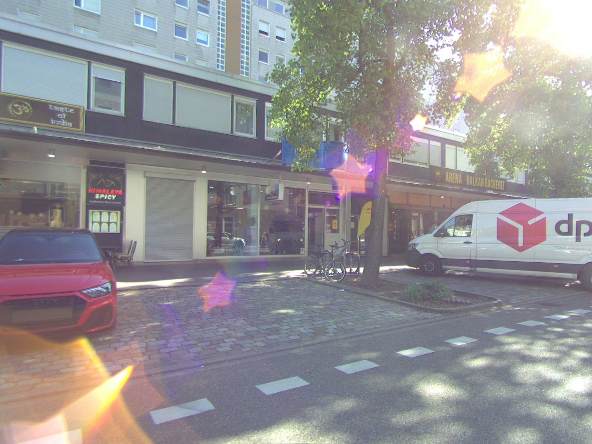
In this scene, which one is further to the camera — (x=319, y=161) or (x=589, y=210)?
(x=319, y=161)

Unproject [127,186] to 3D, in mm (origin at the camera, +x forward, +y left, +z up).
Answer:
(12548, 5748, 1167)

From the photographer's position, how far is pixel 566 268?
1024 centimetres

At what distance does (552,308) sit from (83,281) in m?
8.38

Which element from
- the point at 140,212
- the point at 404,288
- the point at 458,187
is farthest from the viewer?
the point at 458,187

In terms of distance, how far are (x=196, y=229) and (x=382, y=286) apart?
7634 millimetres

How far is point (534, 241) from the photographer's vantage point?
10.7 meters

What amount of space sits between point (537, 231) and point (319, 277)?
663 centimetres

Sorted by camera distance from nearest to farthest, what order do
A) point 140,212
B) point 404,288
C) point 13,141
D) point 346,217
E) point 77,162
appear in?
point 404,288 < point 13,141 < point 77,162 < point 140,212 < point 346,217

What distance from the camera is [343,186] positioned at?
692 inches

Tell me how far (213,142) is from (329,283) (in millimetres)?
7624

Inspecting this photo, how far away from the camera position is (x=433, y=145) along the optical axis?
21.4m

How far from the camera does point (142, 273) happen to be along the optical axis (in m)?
10.1

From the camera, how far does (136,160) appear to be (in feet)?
41.3

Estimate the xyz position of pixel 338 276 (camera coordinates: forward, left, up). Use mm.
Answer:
(10383, -1215, -1485)

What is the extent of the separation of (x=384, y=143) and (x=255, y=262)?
6635 millimetres

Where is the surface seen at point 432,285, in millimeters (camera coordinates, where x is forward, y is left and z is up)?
(8275, -3129, -1386)

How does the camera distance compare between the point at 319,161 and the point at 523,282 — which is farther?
the point at 319,161

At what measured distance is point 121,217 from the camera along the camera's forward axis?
1238 cm

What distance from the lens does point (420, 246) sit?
12510 millimetres

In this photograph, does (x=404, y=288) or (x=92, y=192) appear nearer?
(x=404, y=288)

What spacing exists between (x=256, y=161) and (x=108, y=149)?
178 inches

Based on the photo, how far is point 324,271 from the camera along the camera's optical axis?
11.1 meters
